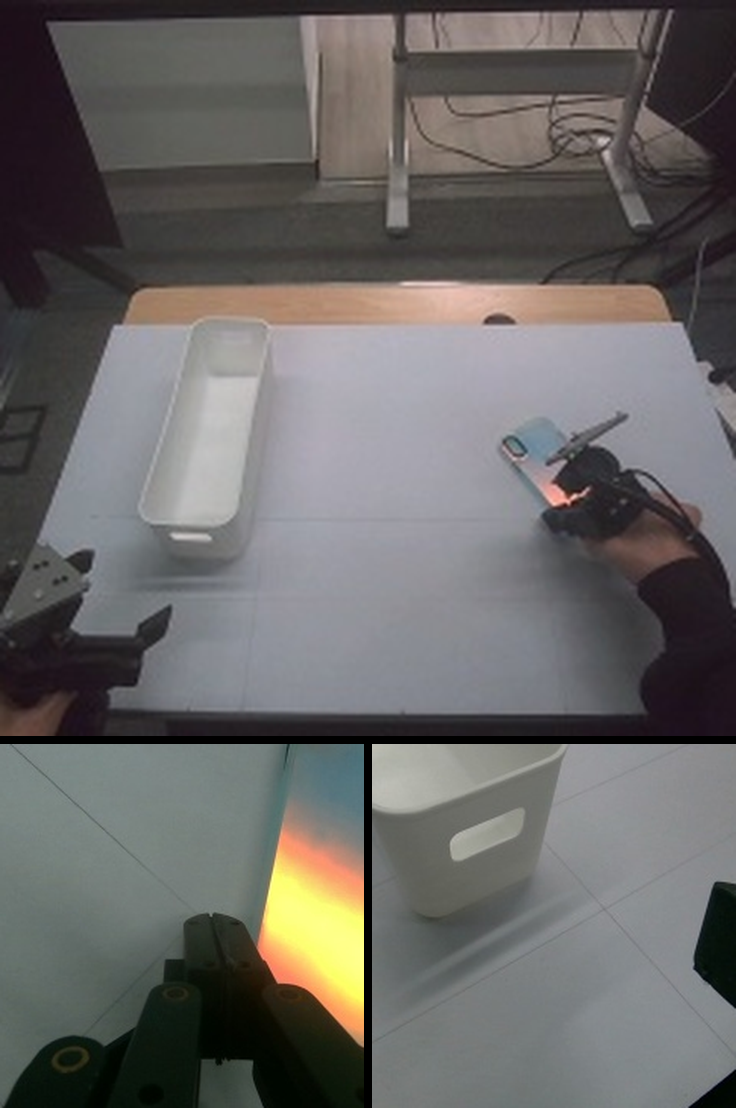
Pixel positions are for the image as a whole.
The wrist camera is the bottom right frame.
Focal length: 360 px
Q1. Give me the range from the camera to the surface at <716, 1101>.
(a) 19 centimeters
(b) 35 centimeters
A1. (a)

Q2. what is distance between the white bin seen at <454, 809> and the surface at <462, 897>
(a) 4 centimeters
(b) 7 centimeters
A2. (b)

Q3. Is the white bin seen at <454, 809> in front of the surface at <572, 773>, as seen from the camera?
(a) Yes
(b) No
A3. (a)

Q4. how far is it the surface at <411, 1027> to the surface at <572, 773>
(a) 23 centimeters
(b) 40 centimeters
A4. (a)

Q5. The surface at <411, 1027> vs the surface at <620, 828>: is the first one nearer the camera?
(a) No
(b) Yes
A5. (b)

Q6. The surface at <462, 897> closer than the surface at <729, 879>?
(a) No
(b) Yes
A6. (b)

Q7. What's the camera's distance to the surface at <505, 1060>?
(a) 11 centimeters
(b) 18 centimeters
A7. (b)

